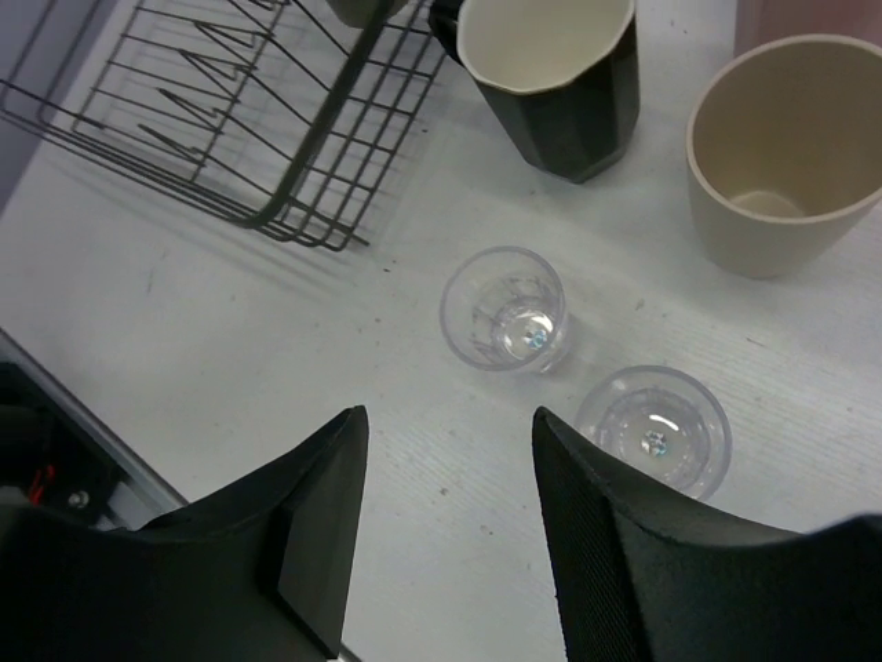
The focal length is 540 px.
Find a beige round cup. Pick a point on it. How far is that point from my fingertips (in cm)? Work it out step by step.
Where the fingertips would meet: at (446, 404), depth ≈ 14.9 cm
Beige round cup: at (786, 124), depth ≈ 24.3 cm
Ahead = object depth − fingertip depth = 24.3 − 14.9 = 9.4 cm
Right of the fingertips ≈ 15.3 cm
Down from the fingertips ≈ -11.5 cm
Distance = √(ahead² + right² + down²) = √(9.4² + 15.3² + (-11.5)²) = 21.3 cm
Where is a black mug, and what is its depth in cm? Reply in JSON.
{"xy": [553, 62], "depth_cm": 25.4}
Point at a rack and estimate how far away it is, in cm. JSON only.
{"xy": [262, 111], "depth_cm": 45.7}
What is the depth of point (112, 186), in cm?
51.2
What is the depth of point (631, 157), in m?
0.329
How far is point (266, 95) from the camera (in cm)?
45.9
